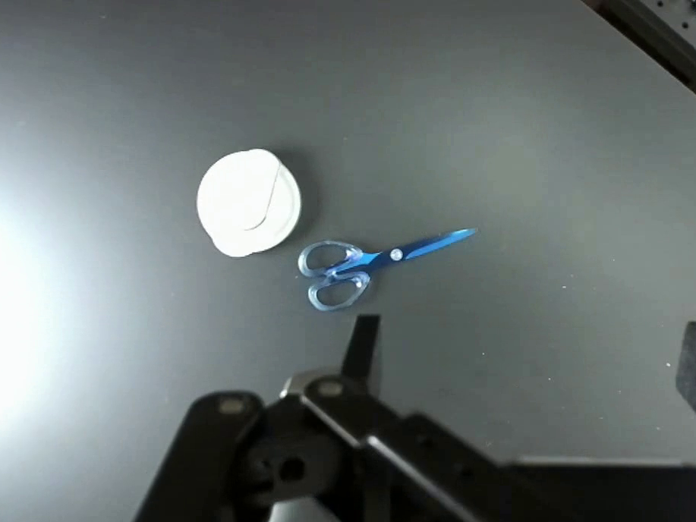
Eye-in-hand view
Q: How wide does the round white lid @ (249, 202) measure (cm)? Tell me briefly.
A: The round white lid @ (249, 202) is approximately 8.9 cm in width.
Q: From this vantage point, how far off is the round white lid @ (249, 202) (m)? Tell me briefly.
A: From the lens, the round white lid @ (249, 202) is about 0.479 m away.
